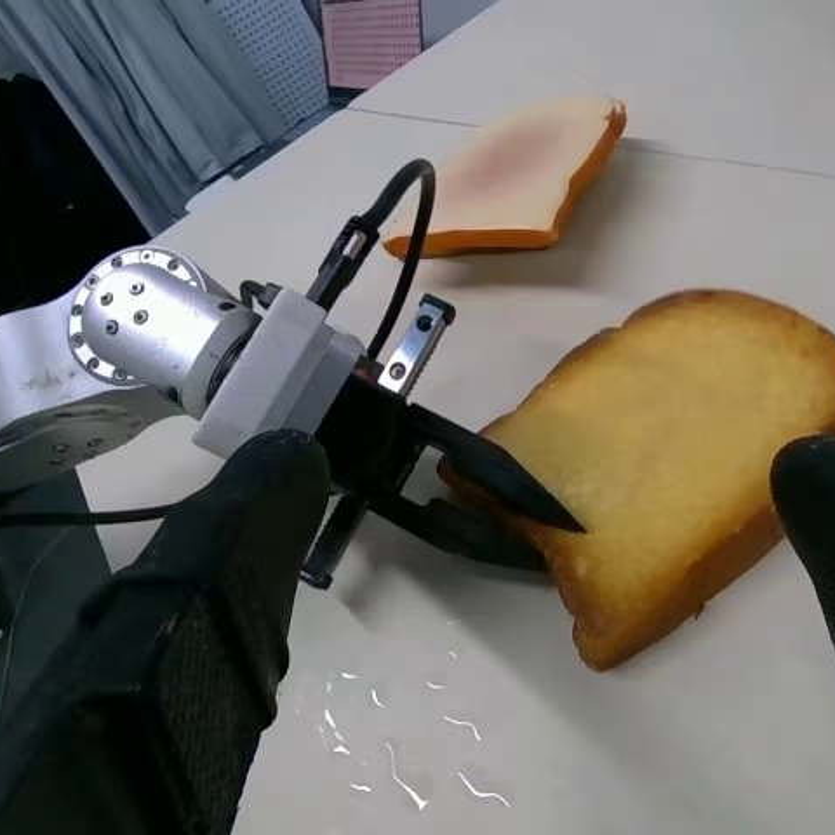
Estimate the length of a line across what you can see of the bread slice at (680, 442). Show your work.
Physical span ≈ 12.9 cm
Endpoints: (547, 557), (816, 326)
Apparent span = sqrt((816 - 547)^2 + (557 - 326)^2) = 355 px
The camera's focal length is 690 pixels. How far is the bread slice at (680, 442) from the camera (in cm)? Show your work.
Distance = focal length * physical span / apparent span = 690 * 12.9 / 355 = 25.1 cm
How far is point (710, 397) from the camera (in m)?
0.246
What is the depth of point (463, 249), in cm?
41.0
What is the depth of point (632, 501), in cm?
22.7
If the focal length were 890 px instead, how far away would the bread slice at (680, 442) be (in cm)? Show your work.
Distance = focal length * physical span / apparent span = 890 * 12.9 / 355 = 32.3 cm
